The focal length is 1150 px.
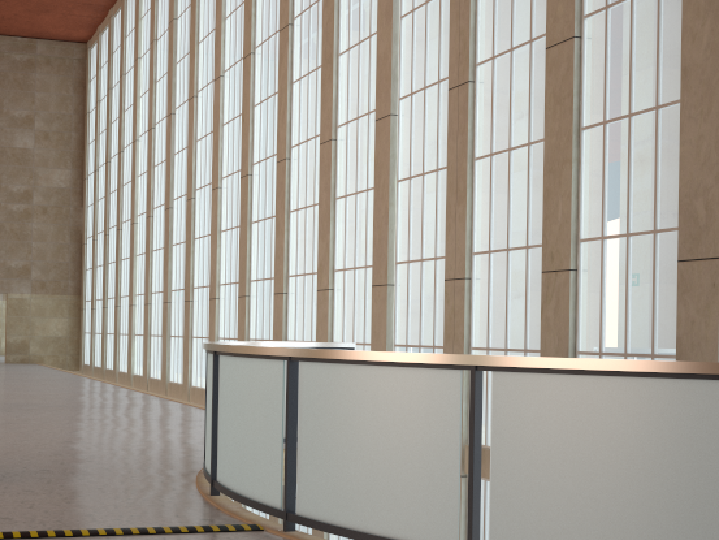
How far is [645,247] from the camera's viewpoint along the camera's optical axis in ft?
53.2

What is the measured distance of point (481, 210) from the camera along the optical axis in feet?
67.4

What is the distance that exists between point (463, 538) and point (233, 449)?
9274 mm

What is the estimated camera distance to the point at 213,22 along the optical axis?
3773 cm

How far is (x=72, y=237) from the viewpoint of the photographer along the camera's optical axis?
200ft

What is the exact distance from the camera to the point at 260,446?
11.4m

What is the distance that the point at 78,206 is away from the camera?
61.2m

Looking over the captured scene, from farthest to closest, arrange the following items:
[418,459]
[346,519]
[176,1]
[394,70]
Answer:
[176,1], [394,70], [346,519], [418,459]

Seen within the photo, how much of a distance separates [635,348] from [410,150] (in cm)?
829

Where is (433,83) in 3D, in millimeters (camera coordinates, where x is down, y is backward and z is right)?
(-3552, -22459, 1395)

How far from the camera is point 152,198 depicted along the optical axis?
1783 inches

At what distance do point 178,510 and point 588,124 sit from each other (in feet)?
29.7

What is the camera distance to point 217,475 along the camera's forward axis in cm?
1288

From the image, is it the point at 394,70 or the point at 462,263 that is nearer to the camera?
the point at 462,263

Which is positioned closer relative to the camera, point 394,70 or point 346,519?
point 346,519

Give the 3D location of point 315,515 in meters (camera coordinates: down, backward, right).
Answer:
(2.25, -10.43, -0.40)

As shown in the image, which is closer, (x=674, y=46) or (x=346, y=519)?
(x=346, y=519)

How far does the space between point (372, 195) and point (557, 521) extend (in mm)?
16853

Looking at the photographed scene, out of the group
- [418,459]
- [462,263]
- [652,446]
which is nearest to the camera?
[652,446]

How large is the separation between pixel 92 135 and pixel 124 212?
33.2 ft

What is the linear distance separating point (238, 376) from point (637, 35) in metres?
8.12

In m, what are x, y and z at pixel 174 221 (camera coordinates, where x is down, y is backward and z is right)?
(-1.77, -41.98, -6.78)

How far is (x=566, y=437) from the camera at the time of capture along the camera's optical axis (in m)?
8.61
